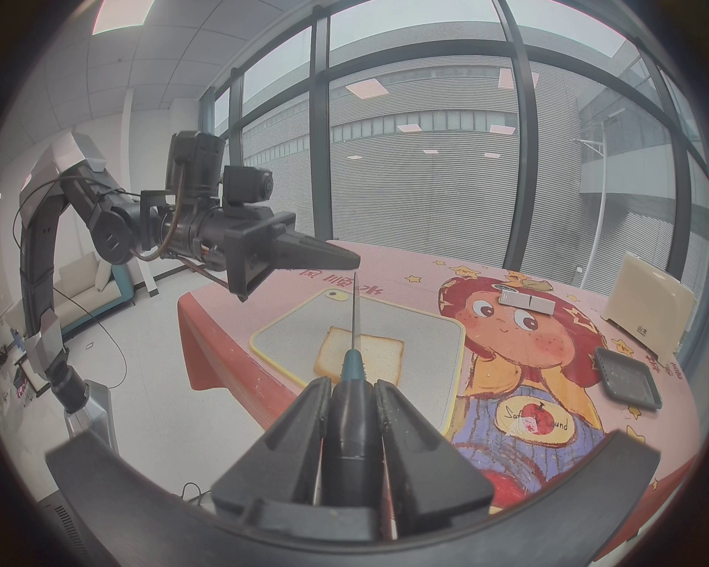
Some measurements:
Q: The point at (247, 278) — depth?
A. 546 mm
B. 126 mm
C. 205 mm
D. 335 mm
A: B
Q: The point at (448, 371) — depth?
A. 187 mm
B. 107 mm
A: A
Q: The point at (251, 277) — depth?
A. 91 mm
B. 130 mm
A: B
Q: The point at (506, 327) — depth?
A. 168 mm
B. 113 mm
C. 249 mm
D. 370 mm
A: C
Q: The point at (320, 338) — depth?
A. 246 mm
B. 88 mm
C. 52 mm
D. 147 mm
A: A
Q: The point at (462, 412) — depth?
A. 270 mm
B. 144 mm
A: B
